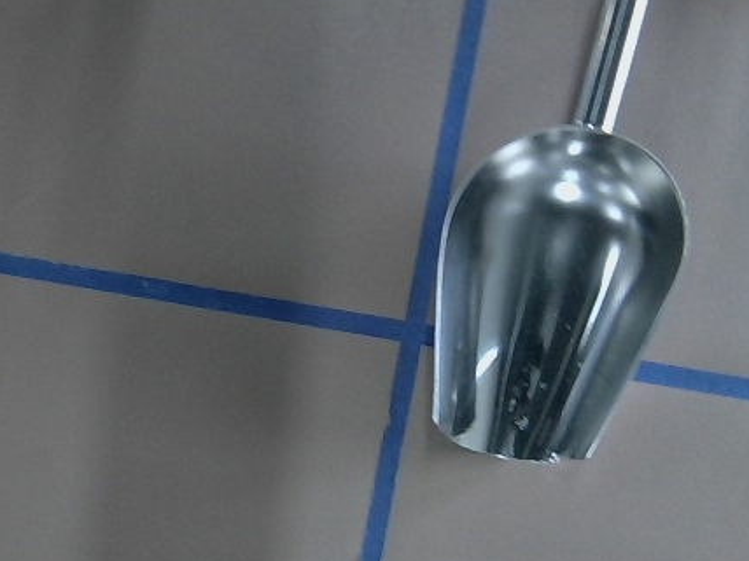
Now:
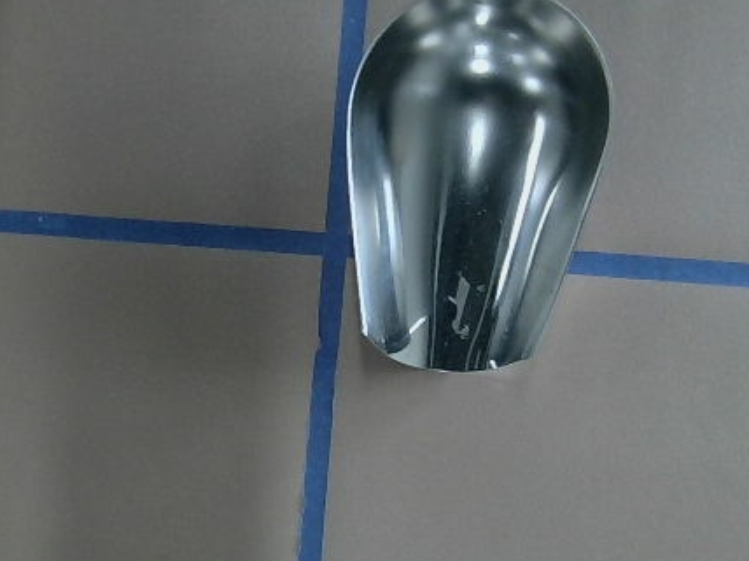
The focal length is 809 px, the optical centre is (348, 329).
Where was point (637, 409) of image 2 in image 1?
[676, 509]
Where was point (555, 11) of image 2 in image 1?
[642, 155]
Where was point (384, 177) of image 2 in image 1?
[468, 281]
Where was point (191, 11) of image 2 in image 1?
[301, 104]
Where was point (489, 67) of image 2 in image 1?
[577, 191]
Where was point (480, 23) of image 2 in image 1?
[573, 153]
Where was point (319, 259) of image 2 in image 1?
[396, 344]
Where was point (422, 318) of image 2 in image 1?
[487, 409]
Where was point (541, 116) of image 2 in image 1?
[620, 242]
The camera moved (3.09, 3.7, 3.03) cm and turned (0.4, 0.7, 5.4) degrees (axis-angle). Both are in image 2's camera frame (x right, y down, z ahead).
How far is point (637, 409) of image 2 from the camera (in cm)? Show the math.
In image 1: (676, 509)
Lens distortion: small
With the camera's turn undone = (676, 509) rotated by (-0.4, -0.7, -5.4) degrees = (681, 483)
Parallax in y = 483 − 409 = 74 px
Pixels from centre = 483 − 329 = 154 px
Depth = (focal length × move down − pixels from centre × move ahead) / parallax = (809 × 3.7 − 154 × 3.03) / 74 = (2993.3 − 466.62) / 74 = 2526.68 / 74 = 34.1 cm
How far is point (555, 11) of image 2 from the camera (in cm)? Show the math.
In image 1: (642, 155)
Lens distortion: small
With the camera's turn undone = (642, 155) rotated by (-0.4, -0.7, -5.4) degrees = (613, 135)
Parallax in y = 135 − 11 = 124 px
Pixels from centre = 135 − 329 = -194 px
Depth = (focal length × move down − pixels from centre × move ahead) / parallax = (809 × 3.7 − (-194) × 3.03) / 124 = (2993.3 − (-587.82)) / 124 = 3581.12 / 124 = 28.9 cm
